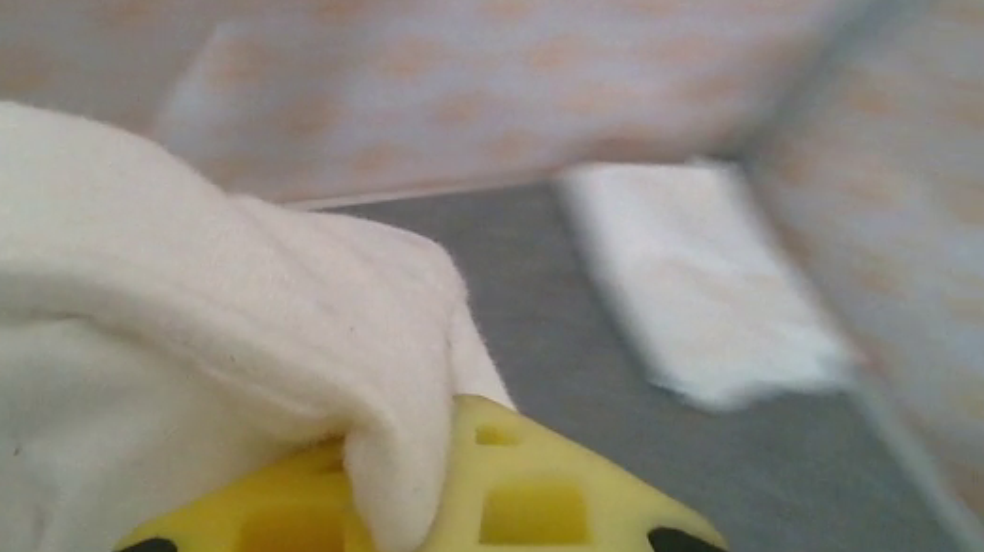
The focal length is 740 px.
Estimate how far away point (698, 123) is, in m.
0.852
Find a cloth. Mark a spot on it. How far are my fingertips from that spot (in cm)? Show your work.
Where the fingertips would meet: at (413, 445), depth ≈ 9.4 cm
Cloth: at (728, 328), depth ≈ 69.3 cm
Forward = object depth - fingertip depth = 69.3 - 9.4 = 59.9 cm
Right of the fingertips ≈ 30.4 cm
Down from the fingertips ≈ 11.3 cm
Straight-line distance = sqrt(forward^2 + right^2 + down^2) = sqrt(59.9^2 + 30.4^2 + 11.3^2) = 68.1 cm
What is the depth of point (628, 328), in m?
0.696
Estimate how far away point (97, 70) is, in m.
0.497
